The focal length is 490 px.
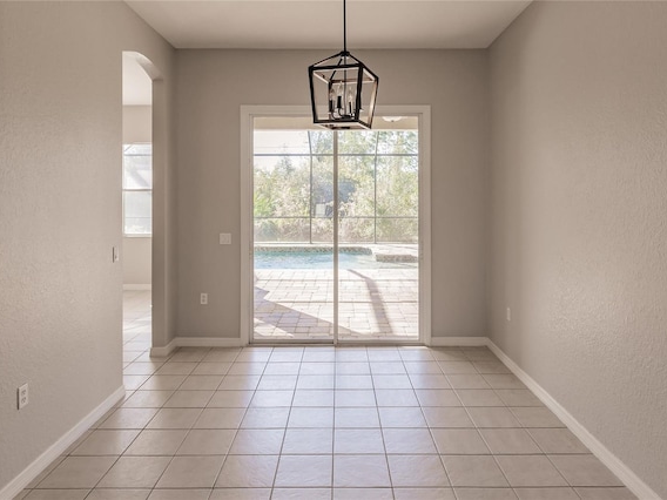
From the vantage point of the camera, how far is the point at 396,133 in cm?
463

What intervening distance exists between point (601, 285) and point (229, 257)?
3104 mm

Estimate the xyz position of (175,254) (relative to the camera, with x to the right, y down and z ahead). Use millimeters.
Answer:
(-1436, 37, 4525)

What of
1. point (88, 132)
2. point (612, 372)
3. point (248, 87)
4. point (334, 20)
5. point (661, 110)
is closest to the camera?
point (661, 110)

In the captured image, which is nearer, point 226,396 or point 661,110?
point 661,110

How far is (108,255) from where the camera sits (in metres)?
3.16

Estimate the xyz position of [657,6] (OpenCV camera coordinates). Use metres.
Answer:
(1.36, -1.02, 2.05)

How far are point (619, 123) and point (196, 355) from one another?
3.61 metres

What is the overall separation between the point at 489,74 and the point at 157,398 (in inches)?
150

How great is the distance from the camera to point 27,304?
235 centimetres

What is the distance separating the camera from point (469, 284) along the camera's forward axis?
457 centimetres

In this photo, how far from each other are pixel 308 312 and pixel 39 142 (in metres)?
2.88

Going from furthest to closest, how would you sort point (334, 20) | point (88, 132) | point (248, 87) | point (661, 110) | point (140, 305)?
point (140, 305) > point (248, 87) > point (334, 20) > point (88, 132) > point (661, 110)

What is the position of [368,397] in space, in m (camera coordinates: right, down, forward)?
(0.23, 0.99, 3.33)

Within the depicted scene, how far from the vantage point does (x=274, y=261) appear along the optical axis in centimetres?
469

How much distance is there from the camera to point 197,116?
451cm

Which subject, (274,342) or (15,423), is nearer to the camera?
(15,423)

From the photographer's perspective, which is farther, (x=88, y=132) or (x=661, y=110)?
(x=88, y=132)

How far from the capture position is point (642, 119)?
7.06ft

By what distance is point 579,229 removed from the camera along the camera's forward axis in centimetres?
275

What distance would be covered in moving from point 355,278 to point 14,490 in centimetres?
307

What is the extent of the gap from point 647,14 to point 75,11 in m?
2.89

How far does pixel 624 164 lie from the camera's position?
231 centimetres
